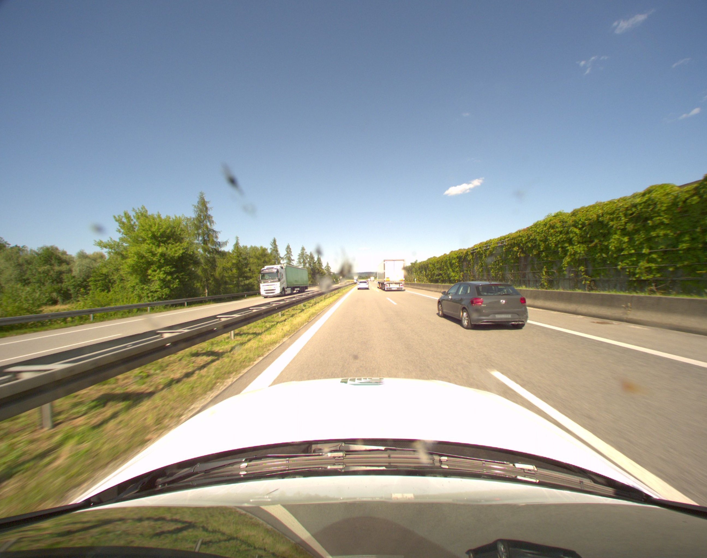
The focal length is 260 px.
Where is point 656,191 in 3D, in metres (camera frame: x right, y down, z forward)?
(10.34, -2.96, 9.19)

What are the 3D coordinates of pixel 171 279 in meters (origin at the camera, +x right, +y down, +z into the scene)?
(-16.23, 0.18, 23.02)

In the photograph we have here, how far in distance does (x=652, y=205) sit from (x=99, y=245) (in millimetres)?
65389

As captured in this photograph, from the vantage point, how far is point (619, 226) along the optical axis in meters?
10.4

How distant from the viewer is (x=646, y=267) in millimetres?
9805

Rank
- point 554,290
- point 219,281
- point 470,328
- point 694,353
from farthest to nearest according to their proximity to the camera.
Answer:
point 219,281, point 554,290, point 470,328, point 694,353

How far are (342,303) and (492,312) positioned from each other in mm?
11315

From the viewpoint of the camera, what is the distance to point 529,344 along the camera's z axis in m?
5.90

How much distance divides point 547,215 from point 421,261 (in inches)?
1247

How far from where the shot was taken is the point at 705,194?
26.0 feet

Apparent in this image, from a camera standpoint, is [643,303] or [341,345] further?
[643,303]

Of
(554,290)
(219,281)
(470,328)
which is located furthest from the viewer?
(219,281)

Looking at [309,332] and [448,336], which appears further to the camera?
[309,332]

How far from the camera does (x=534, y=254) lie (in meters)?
15.6

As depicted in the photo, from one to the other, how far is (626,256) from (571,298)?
2.46 metres

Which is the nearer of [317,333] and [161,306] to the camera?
[317,333]

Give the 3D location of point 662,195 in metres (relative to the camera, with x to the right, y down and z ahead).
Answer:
(10.17, -2.71, 8.85)

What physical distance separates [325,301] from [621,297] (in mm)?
14368

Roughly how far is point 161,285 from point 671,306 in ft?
98.9

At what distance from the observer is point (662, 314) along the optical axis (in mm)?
7607

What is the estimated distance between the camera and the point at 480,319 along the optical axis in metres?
7.02

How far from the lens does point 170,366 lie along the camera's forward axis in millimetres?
4758

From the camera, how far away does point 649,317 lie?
7862mm
